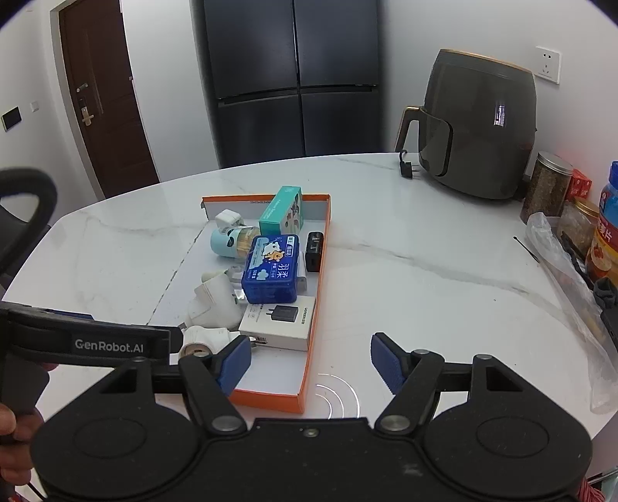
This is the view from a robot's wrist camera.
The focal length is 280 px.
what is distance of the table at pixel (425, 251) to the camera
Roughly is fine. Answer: Around 16 in.
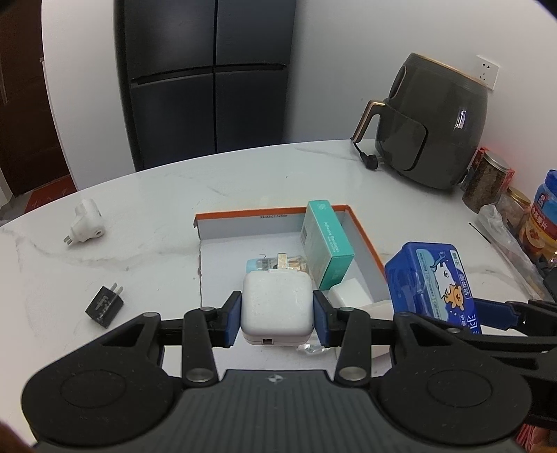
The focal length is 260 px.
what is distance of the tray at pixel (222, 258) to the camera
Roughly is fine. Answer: Around 14 in.
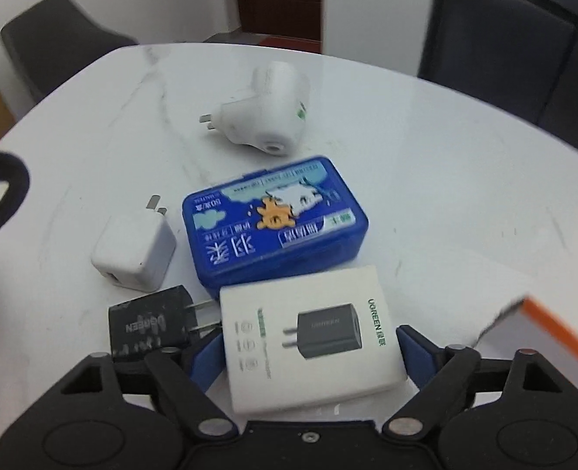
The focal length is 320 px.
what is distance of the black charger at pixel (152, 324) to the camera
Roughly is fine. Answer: Around 6 in.
